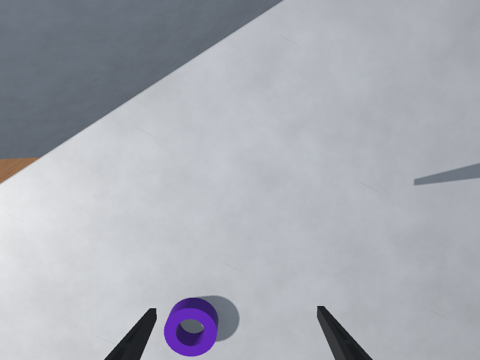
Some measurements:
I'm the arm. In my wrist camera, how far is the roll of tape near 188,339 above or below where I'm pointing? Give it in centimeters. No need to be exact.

I'd say 14 cm down.

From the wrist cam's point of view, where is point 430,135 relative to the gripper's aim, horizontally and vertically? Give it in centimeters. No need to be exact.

20 cm to the right and 9 cm up, then it's aligned.

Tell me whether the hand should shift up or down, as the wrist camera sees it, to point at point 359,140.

Up, toward point 359,140.

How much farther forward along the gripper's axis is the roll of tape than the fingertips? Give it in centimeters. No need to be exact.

Roughly 15 cm.

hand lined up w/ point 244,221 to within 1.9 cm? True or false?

True

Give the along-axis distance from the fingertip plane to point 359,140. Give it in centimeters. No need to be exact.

About 16 cm along the axis.

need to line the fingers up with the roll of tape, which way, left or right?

I'm going with left.

